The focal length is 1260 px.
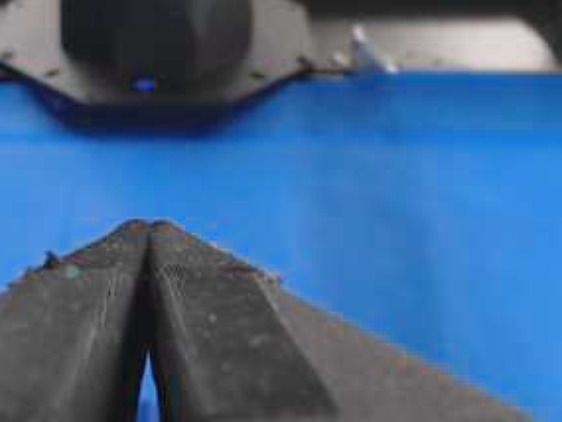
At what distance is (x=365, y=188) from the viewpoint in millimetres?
729

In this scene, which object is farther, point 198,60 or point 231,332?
point 198,60

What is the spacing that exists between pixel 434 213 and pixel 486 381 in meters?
0.139

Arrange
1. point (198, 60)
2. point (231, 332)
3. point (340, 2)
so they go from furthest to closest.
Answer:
point (340, 2) > point (198, 60) > point (231, 332)

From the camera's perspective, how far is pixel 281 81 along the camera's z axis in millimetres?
789

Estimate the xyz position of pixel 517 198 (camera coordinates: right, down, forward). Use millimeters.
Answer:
(133, -7, 733)

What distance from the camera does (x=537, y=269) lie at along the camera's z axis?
67.8 centimetres

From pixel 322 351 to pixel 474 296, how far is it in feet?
1.812

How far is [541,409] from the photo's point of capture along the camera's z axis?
0.585m

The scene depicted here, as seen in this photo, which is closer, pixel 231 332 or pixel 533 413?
pixel 231 332

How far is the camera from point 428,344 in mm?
619

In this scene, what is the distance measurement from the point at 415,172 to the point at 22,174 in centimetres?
22.9

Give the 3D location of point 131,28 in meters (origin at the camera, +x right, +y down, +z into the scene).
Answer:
(-0.091, -0.111, 0.759)

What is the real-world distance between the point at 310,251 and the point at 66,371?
0.573 meters

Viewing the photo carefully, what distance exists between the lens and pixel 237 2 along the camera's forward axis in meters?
0.784

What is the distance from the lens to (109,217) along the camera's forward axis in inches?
26.96

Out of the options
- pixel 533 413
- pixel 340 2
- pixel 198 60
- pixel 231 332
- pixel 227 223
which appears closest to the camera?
pixel 231 332

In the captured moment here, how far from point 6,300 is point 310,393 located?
38 mm

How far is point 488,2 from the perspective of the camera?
95.7cm

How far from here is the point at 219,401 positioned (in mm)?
97

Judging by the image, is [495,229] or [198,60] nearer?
[495,229]

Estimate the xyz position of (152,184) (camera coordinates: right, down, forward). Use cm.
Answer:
(-7.3, -1.5, 71.6)

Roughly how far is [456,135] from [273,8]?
6.50 inches
